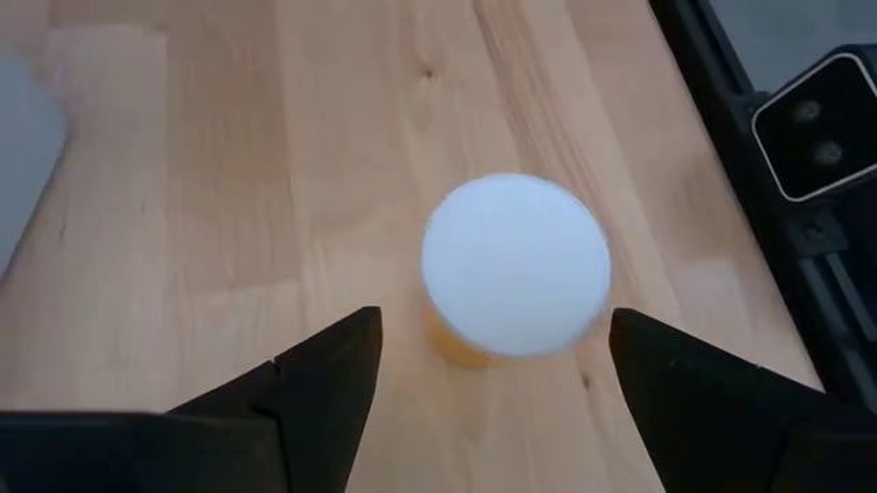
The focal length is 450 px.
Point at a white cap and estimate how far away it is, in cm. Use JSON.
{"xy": [515, 266], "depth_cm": 8.9}
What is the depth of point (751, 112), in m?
0.174
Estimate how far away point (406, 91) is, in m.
0.182
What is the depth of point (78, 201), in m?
0.157
